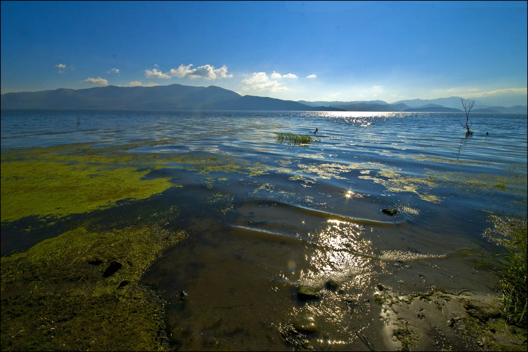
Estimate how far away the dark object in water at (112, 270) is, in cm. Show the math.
Endpoints: (102, 276), (120, 262)
Physical span ≈ 39.8 cm
Span in pixels = √((120 − 102)² + (276 − 262)²) = 23 px
Focal length ≈ 220 px
Distance from the camera = focal length × physical span ÷ span in pixels = 220 × 39.8 ÷ 23 = 380.7 cm
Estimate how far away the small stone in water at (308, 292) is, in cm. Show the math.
Endpoints: (296, 293), (321, 293)
Physical span ≈ 38.0 cm
Span in pixels = 321 − 296 = 25 px
Distance from the camera = focal length × physical span ÷ span in pixels = 220 × 38.0 ÷ 25 = 334.4 cm
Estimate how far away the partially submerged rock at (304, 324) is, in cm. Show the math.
Endpoints: (291, 323), (316, 323)
Physical span ≈ 32.8 cm
Span in pixels = 316 − 291 = 25 px
Distance from the camera = focal length × physical span ÷ span in pixels = 220 × 32.8 ÷ 25 = 288.6 cm
